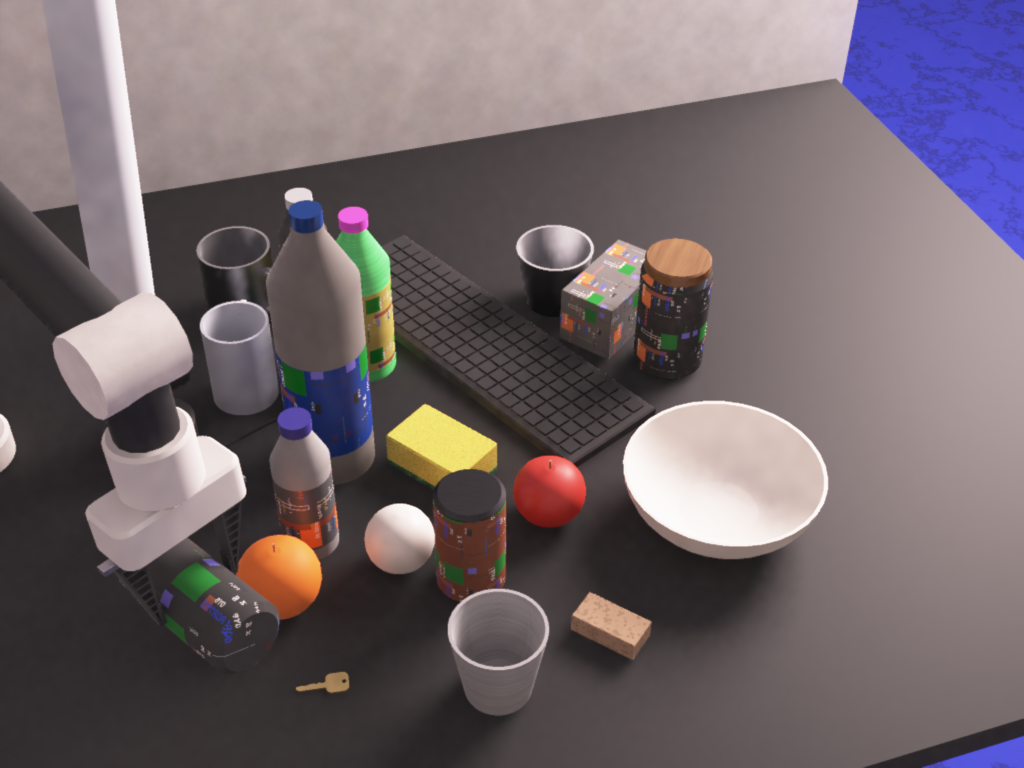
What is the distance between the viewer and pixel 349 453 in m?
1.357

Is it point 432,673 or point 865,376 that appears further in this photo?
point 865,376

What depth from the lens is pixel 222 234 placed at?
1.554 meters

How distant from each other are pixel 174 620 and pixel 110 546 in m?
0.105

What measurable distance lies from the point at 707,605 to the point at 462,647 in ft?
0.810

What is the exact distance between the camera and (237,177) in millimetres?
1805

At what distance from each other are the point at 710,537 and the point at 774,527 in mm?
65

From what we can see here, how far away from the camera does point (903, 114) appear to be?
3.601 metres

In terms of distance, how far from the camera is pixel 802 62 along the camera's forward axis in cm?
198.3

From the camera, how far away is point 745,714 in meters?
1.174

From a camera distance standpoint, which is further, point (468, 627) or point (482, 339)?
point (482, 339)

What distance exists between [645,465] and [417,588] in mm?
267

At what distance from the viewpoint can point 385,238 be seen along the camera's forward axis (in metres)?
1.703

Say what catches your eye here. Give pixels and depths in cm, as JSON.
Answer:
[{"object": "keyboard", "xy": [506, 360], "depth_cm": 150.1}, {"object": "box", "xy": [603, 301], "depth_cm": 149.5}]

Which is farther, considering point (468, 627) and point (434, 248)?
point (434, 248)

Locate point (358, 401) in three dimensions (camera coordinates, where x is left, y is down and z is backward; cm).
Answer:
(15.2, 1.7, -132.5)

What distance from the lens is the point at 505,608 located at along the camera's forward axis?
3.863ft

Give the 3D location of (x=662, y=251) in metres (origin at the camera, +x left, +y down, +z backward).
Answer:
(-0.162, -0.143, -1.440)
